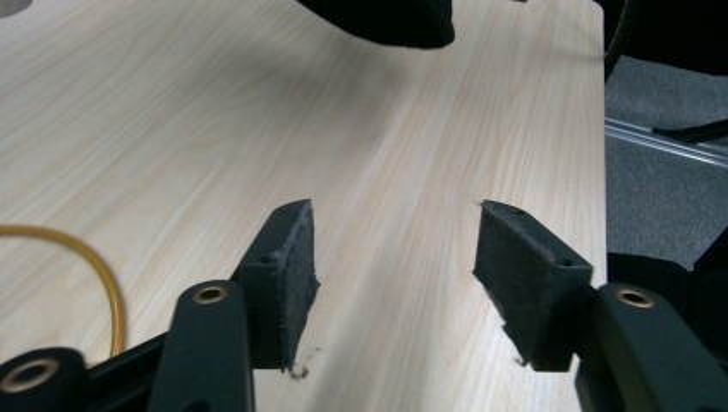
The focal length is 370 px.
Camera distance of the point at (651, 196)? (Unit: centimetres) 104.1 cm, roughly.
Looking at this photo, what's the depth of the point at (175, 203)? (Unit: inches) It's roughly 8.3 in from the lens.
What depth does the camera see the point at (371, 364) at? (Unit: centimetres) Looks like 16.6 cm.
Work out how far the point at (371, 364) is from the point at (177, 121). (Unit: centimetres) Around 20.1 cm.
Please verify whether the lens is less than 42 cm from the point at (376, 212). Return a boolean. true
